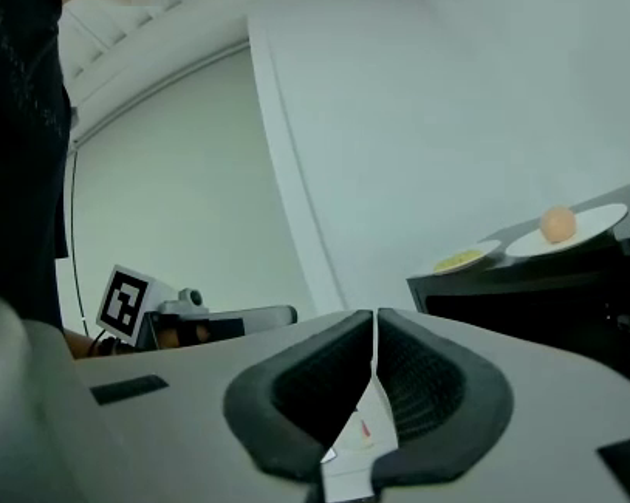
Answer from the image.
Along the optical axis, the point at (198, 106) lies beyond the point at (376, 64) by 426 mm.
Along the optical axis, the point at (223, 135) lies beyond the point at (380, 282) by 366 mm.
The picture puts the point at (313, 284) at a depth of 863 mm.
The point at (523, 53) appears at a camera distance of 429 mm.
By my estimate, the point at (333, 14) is 877 mm from the camera.
